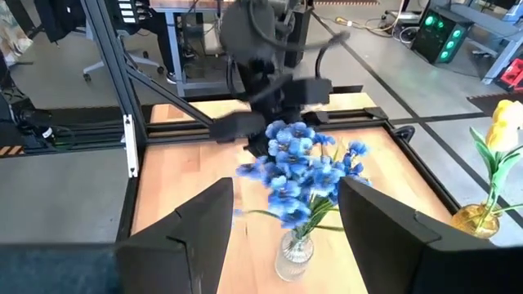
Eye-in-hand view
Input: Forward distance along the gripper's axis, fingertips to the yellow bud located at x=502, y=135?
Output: Around 10.5in to go.
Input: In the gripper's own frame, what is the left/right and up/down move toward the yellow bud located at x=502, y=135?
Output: Move 13.3in right and 2.5in down.
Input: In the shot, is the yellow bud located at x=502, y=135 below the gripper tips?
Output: No.
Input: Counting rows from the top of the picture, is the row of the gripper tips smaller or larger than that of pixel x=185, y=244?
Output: The row number is smaller for the gripper tips.
